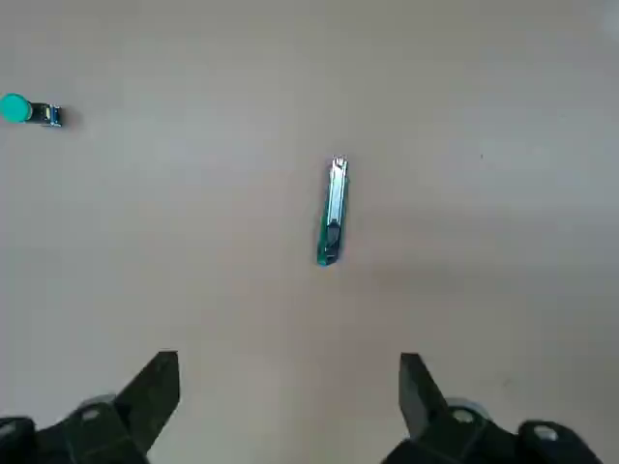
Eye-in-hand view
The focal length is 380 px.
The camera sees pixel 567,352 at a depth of 24.9in.
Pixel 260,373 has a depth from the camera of 25.3in.
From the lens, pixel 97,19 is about 22.2in away.
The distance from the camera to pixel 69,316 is 24.8in.
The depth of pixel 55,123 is 22.2in.
